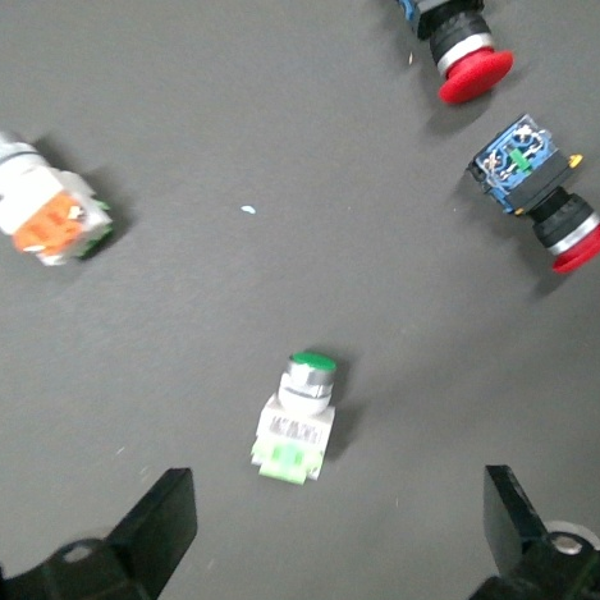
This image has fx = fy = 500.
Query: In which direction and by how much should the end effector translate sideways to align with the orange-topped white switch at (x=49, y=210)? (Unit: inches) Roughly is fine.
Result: Close to 6 in to the left.
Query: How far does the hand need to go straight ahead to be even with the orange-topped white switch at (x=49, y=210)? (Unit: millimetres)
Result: It's 85 mm.
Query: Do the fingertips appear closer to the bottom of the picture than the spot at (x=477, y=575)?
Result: No.
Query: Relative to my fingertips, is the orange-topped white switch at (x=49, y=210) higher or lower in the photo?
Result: The orange-topped white switch at (x=49, y=210) is higher in the photo.
